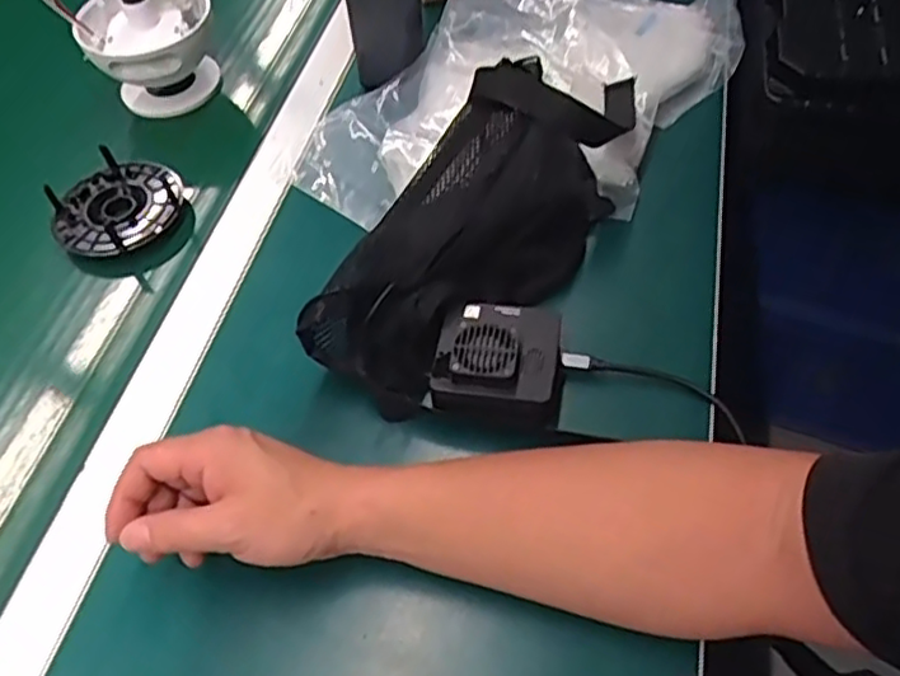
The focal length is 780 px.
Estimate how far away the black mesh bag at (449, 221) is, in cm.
53.6
